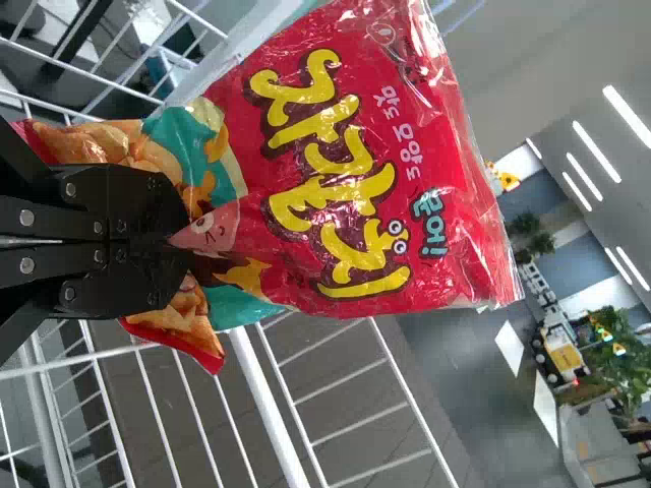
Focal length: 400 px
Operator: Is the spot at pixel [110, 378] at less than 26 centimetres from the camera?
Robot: No
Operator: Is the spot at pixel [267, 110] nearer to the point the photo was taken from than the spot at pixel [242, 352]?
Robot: Yes
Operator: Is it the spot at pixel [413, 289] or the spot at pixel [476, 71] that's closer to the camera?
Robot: spot at pixel [413, 289]
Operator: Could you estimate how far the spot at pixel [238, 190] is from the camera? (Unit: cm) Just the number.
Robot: 17.8
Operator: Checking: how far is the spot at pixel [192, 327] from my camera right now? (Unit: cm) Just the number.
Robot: 20.3
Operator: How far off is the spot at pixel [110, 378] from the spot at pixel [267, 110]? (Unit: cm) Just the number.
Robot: 33.3
